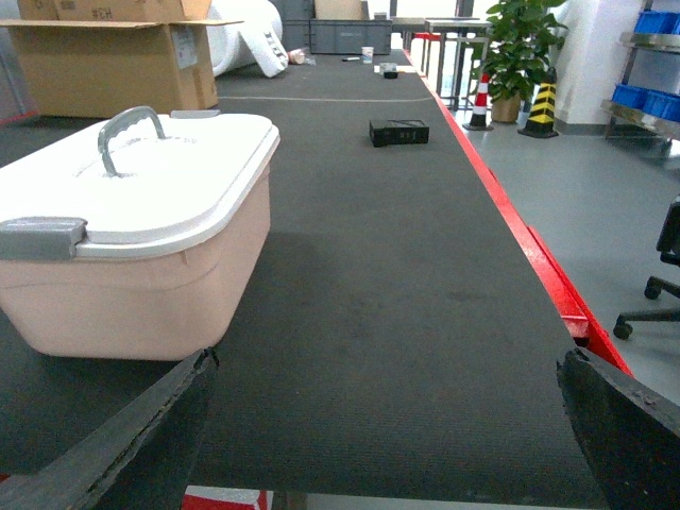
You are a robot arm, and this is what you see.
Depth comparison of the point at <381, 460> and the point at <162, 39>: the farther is the point at <162, 39>.
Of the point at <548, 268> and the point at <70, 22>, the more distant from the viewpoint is the point at <70, 22>.
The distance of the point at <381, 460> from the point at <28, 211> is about 32.6 centimeters.
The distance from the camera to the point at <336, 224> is 65.7 centimeters.
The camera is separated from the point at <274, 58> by 195.3 centimeters.
